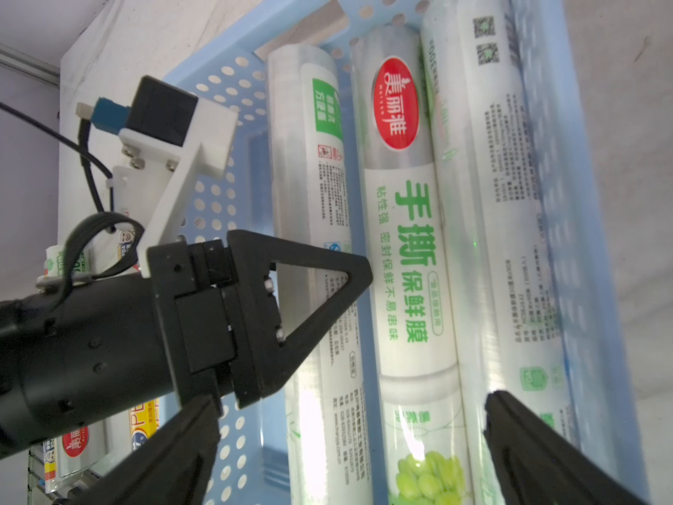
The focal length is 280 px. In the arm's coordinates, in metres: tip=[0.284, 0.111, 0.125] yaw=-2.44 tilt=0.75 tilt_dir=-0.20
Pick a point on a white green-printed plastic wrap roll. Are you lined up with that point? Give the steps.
White green-printed plastic wrap roll: at (503, 300)
Going straight down, the gripper lands at: (412, 360)
Gap right in the picture ≈ 0.044 m
Gap up in the picture ≈ 0.032 m
Picture right, in the arm's axes = (cos(yaw), sin(yaw)) = (cos(-2.44), sin(-2.44)) = (-0.764, -0.645)
Picture up, in the arm's axes = (-sin(yaw), cos(yaw)) = (0.645, -0.764)
Move = gap right × picture right + gap up × picture up = 0.044 × (-0.764, -0.645) + 0.032 × (0.645, -0.764) = (-0.013, -0.053) m
Target = tip + move = (0.284, 0.111) + (-0.013, -0.053) = (0.271, 0.058) m
Length of the move = √((-0.013)² + (-0.053)²) = 0.055 m
Lined up (within 0.02 m)? 0.055 ≥ 0.02, so no
